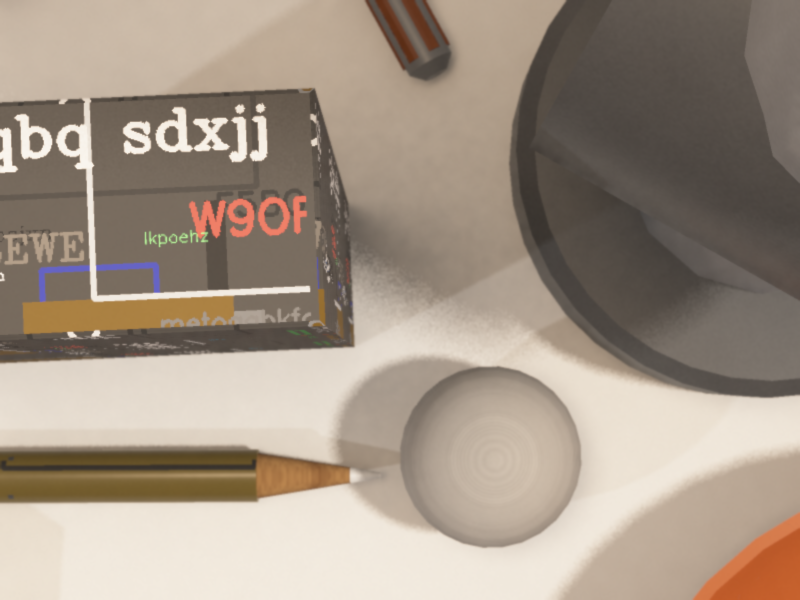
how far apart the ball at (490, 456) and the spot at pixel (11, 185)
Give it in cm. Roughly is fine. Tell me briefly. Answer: About 17 cm, straight-line.
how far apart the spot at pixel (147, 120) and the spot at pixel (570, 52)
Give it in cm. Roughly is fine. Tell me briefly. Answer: About 17 cm, straight-line.
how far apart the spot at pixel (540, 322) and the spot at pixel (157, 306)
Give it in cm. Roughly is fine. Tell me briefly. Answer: About 19 cm, straight-line.
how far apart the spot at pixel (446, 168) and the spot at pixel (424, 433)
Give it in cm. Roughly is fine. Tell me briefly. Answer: About 7 cm, straight-line.
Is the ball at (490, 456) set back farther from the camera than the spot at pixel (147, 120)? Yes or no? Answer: Yes.
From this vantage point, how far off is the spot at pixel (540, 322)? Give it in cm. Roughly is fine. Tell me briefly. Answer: Around 45 cm.
